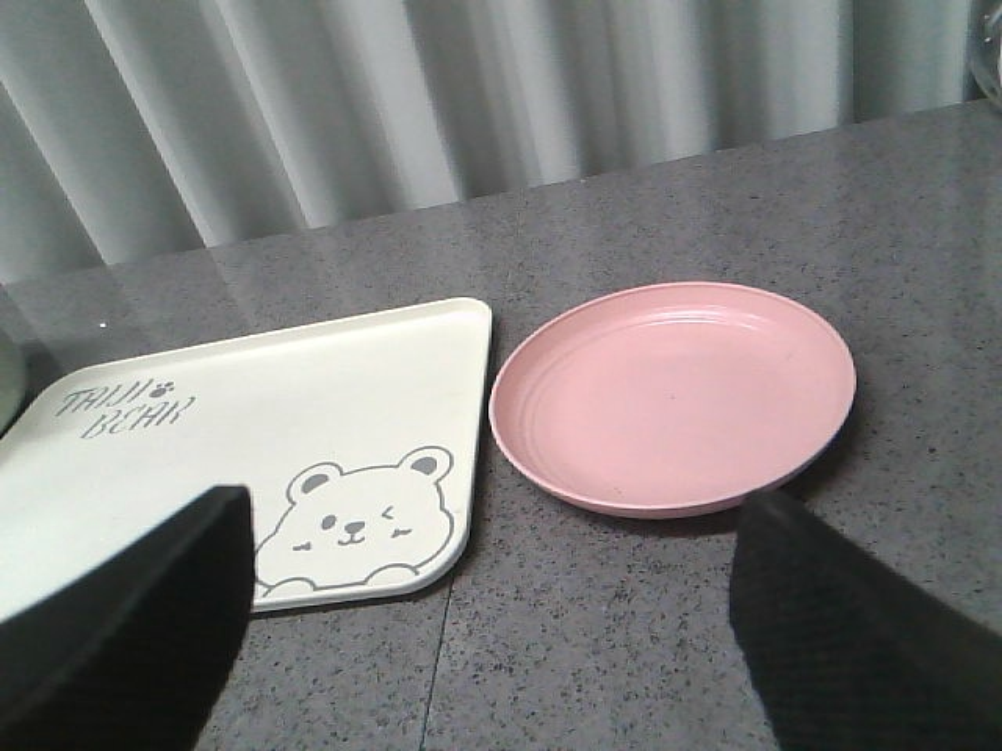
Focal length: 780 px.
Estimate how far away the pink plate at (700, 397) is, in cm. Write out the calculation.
Physical size ≈ 18.9 cm
Endpoints: (491, 414), (853, 386)
Size in the image = sqrt((853 - 491)^2 + (414 - 386)^2) = 363 px
Depth = focal length * physical size / size in the image = 780 * 18.9 / 363 = 40.6 cm
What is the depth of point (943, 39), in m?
0.695
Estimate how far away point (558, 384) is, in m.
0.478
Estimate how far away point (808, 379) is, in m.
0.420
